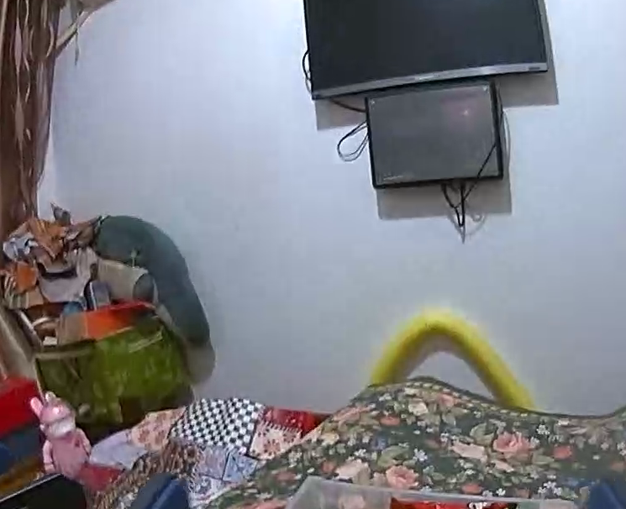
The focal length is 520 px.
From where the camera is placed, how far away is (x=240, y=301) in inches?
74.53

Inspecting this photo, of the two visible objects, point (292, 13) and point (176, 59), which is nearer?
point (292, 13)

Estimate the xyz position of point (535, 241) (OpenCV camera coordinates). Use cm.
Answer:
(65.7, -5.4, 145.5)

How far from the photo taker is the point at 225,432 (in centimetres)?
112.6

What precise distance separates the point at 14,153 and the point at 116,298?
87.8 centimetres

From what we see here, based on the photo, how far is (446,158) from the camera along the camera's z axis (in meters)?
1.46

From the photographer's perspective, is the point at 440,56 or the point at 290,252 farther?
the point at 290,252

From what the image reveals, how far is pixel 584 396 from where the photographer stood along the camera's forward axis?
143.7 centimetres

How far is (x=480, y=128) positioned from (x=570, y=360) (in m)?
0.76

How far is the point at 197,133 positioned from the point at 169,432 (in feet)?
3.71

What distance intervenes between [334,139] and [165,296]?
32.20 inches

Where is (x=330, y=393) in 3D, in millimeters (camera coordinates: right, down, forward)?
(58, 489, 1793)

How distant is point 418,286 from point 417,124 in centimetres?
50.9

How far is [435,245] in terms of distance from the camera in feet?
5.20

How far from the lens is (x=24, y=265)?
187.4 centimetres

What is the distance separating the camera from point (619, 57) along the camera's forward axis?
1276 mm

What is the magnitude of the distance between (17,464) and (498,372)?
141.0cm

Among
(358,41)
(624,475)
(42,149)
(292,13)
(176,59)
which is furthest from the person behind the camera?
(42,149)

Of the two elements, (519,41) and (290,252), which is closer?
(519,41)

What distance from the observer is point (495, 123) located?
4.568 ft

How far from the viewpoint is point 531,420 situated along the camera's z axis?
74.7 centimetres

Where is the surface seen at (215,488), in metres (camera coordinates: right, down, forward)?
(-0.226, 0.499, 1.042)

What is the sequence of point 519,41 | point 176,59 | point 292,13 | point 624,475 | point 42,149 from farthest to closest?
point 42,149 → point 176,59 → point 292,13 → point 519,41 → point 624,475
